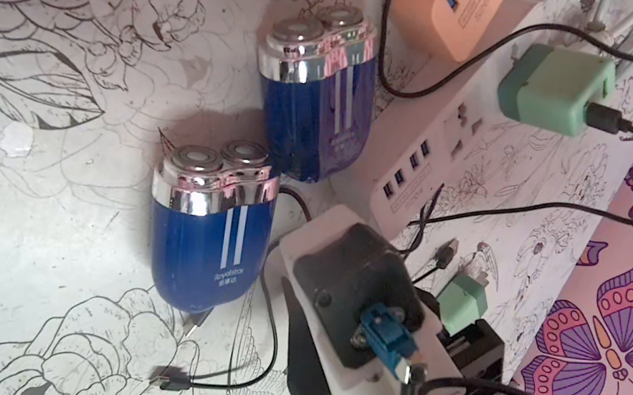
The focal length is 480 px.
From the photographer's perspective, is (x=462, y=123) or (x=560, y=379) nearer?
(x=462, y=123)

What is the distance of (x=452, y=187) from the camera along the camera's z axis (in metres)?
0.379

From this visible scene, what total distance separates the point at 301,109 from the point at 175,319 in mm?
122

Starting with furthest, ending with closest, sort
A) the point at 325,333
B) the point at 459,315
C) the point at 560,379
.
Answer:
the point at 560,379
the point at 459,315
the point at 325,333

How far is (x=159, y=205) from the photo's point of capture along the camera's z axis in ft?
0.619

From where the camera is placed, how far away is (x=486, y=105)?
11.84 inches

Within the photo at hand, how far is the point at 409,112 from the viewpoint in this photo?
11.07 inches

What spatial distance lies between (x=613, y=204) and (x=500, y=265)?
1.012ft

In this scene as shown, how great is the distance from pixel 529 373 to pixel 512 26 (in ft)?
1.999

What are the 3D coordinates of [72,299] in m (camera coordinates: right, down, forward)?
(-0.106, 0.041, 0.202)

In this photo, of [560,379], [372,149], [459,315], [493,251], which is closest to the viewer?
[372,149]

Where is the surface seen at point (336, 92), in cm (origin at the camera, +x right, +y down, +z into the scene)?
(0.7, -4.2, 20.8)

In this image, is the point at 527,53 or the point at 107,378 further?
the point at 527,53

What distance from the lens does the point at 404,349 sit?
188mm

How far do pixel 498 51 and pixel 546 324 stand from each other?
0.576 meters

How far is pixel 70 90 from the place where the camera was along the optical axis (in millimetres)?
167

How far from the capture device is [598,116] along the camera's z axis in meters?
0.271

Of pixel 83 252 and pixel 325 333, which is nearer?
pixel 325 333

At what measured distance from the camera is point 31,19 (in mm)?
151

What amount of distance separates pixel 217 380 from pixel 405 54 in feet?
0.694

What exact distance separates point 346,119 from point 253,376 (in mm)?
176

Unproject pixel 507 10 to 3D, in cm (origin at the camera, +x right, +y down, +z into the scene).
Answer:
(11.1, -10.4, 29.5)

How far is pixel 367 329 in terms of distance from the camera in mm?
180
